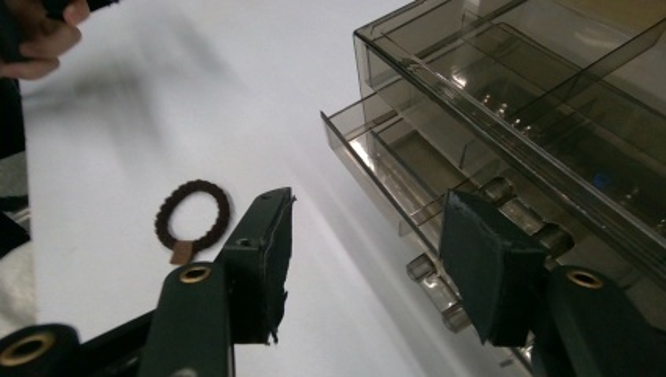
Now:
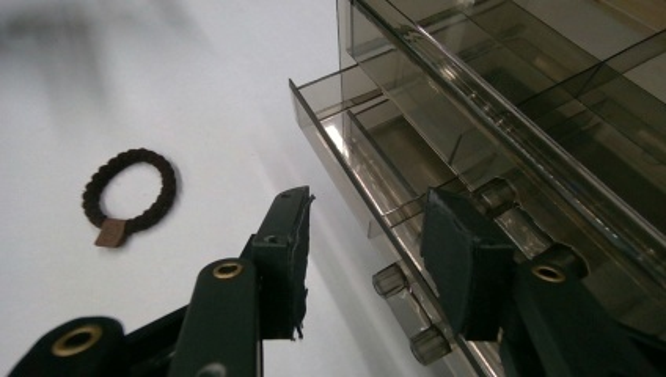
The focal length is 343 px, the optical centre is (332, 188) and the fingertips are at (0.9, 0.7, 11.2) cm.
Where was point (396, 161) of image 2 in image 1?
[416, 168]
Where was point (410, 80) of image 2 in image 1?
[420, 100]
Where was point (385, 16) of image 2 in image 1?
[390, 53]
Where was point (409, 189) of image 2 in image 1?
[430, 192]
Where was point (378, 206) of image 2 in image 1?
[405, 209]
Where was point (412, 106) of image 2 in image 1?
[424, 120]
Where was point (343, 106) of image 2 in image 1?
[366, 127]
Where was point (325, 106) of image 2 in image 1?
[352, 128]
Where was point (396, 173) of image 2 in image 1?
[417, 179]
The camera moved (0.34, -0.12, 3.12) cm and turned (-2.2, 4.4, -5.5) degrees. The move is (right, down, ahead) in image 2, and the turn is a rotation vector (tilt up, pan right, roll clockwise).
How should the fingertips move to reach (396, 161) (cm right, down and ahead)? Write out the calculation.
Match in image 1: (416, 168)
Lens distortion: small
Corrected for the turn = (416, 168) rotated by (2.2, -4.4, 5.5) degrees = (391, 162)
Parallax in x = 391 - 396 = -5 px, too small to triangulate
Estimated depth ≈ 17.1 cm
Right of the camera = (x - centre x) × depth / focal length = (396 - 332) × 17.1 / 343 = 3.2 cm
Down from the camera = (y - centre y) × depth / focal length = (161 - 188) × 17.1 / 343 = -1.3 cm
From the fingertips = (right, down, depth) - fingertips = (3.2, -1.3, 17.1) - (0.9, 0.7, 11.2) = (2.3, -2.0, 5.9) cm
Would the fingertips close on that exact spot? no
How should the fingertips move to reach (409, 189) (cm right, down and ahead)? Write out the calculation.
Match in image 1: (430, 192)
Lens distortion: small
Corrected for the turn = (430, 192) rotated by (2.2, -4.4, 5.5) degrees = (402, 187)
Parallax in x = 402 - 409 = -7 px, too small to triangulate
Estimated depth ≈ 16.8 cm
Right of the camera = (x - centre x) × depth / focal length = (409 - 332) × 16.8 / 343 = 3.8 cm
Down from the camera = (y - centre y) × depth / focal length = (189 - 188) × 16.8 / 343 = 0.0 cm
From the fingertips = (right, down, depth) - fingertips = (3.8, 0.0, 16.8) - (0.9, 0.7, 11.2) = (2.9, -0.7, 5.6) cm
Would the fingertips close on that exact spot? no
